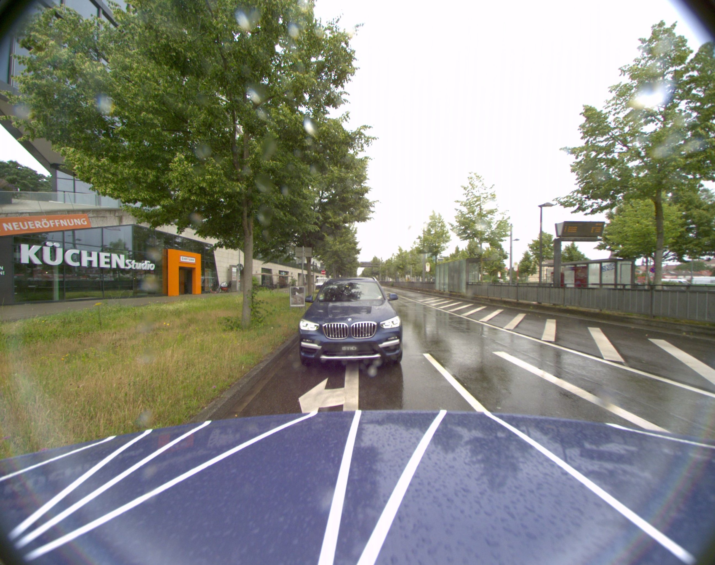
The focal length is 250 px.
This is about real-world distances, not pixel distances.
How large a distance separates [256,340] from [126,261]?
1812 cm

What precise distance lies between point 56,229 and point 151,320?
12173mm

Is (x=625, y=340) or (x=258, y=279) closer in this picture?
(x=625, y=340)

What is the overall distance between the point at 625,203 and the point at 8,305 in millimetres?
25522

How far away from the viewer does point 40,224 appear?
13037 millimetres

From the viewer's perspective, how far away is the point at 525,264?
46283 millimetres

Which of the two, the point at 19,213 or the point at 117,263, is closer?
the point at 19,213

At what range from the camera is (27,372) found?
3887 mm

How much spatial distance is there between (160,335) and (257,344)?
119 inches

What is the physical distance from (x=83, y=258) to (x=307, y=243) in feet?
43.0

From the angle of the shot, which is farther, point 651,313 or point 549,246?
point 549,246

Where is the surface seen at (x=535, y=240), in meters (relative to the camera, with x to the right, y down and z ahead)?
(19.00, -4.79, 27.06)

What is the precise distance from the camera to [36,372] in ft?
13.0

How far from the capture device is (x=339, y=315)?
15.5 ft

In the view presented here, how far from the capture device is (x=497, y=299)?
48.2 ft

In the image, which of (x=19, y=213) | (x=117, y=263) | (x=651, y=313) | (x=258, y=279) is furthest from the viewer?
(x=258, y=279)

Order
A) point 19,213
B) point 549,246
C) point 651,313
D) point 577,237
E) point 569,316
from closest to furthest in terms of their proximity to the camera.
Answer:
point 651,313, point 569,316, point 577,237, point 19,213, point 549,246

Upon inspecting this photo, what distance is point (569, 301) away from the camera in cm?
959

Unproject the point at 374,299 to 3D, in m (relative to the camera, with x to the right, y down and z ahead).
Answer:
(0.40, 0.36, 6.31)

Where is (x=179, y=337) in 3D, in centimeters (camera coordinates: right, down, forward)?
(-473, 137, 662)

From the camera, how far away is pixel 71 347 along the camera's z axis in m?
5.14

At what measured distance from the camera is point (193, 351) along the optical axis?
194 inches

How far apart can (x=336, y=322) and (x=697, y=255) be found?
36407 mm
